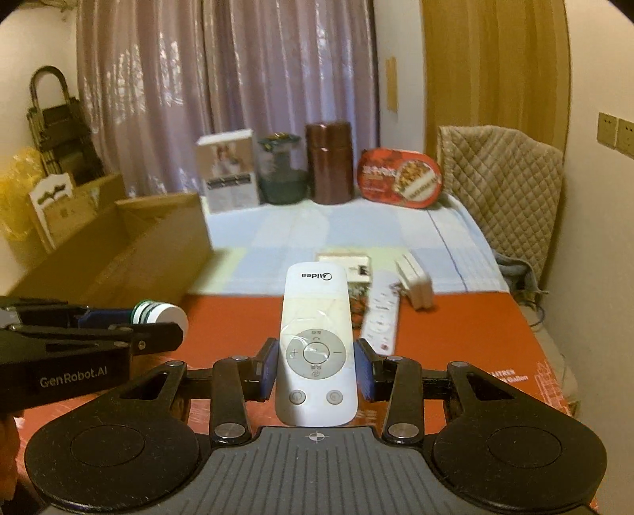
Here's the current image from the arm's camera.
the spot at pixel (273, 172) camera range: 66.5 centimetres
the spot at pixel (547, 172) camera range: 61.1 centimetres
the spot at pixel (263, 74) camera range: 127.9 centimetres
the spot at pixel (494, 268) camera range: 44.5 centimetres
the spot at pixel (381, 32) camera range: 95.0 centimetres
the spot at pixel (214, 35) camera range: 106.2 centimetres
